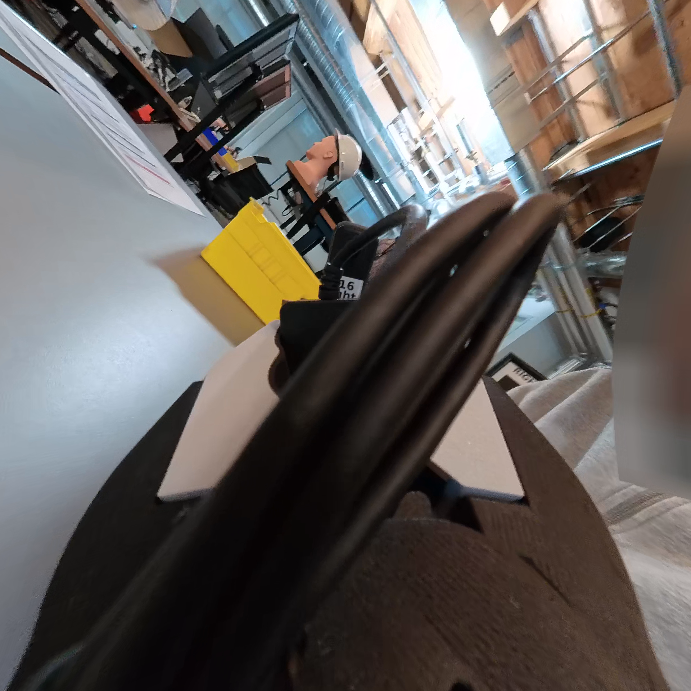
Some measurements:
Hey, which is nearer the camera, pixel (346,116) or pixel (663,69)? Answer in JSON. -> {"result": "pixel (663,69)"}
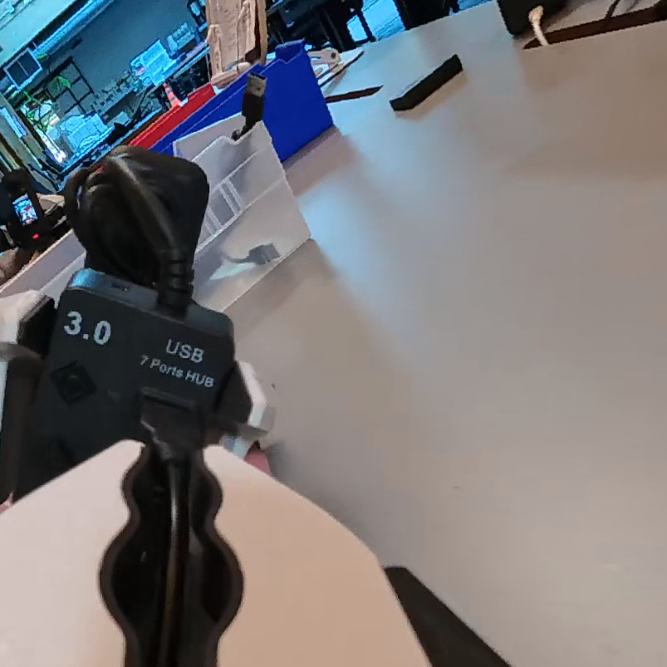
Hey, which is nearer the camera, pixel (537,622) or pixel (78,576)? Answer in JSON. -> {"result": "pixel (78,576)"}
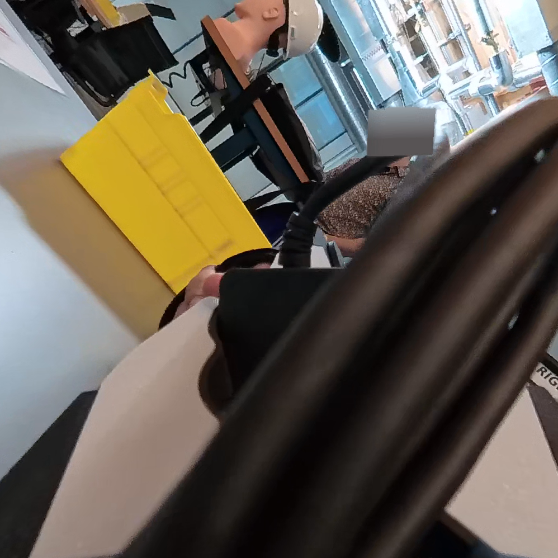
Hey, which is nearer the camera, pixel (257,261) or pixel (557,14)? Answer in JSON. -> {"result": "pixel (257,261)"}
